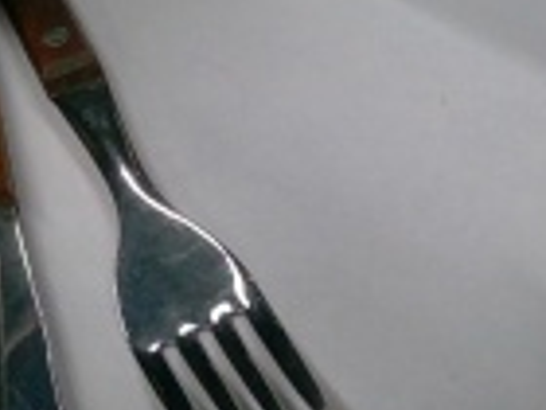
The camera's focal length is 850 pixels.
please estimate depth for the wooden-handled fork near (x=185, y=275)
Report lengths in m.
0.151m or so.
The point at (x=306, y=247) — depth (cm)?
15.3cm or so.
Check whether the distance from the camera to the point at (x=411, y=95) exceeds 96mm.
yes
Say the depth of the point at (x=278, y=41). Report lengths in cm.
19.0cm or so.
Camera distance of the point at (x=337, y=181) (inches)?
6.4in from the camera.
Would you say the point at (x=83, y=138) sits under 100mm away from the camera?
no
